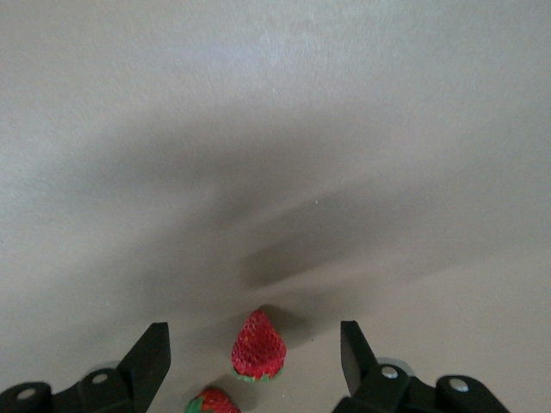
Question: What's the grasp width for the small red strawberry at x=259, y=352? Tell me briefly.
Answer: 0.029 meters wide.

